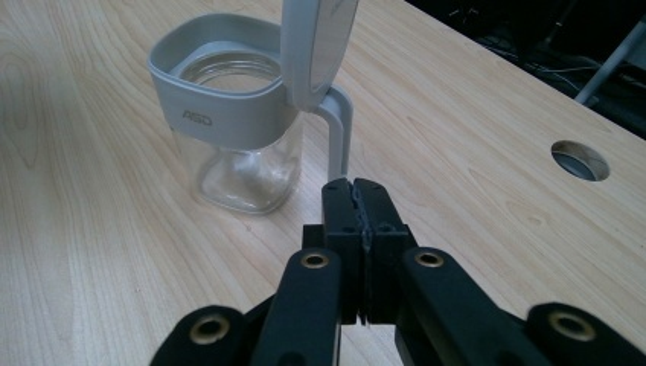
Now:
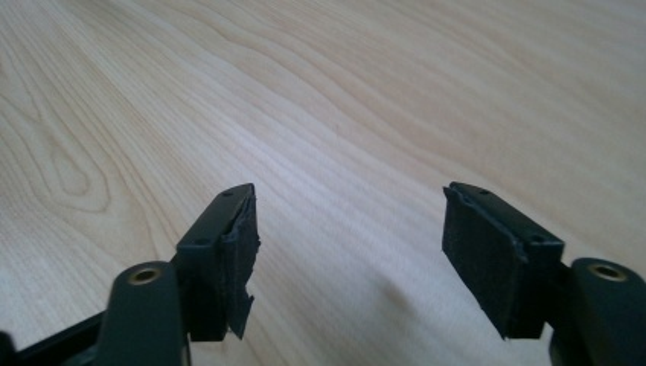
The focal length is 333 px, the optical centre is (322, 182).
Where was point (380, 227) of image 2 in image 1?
out of view
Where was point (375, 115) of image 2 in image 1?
out of view
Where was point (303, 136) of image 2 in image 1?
out of view
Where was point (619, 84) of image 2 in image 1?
out of view
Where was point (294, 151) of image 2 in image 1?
out of view
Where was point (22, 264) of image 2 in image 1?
out of view
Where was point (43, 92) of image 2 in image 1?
out of view
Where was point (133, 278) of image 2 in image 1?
on the gripper
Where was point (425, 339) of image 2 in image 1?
out of view
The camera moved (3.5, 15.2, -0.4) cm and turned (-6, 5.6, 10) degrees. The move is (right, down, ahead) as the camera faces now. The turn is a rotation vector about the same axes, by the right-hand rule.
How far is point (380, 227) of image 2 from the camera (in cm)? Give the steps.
Match in image 1: out of view, so can't triangulate
Estimated depth ≈ 14.0 cm
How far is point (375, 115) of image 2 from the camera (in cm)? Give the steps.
Match in image 1: out of view, so can't triangulate
Estimated depth ≈ 17.6 cm
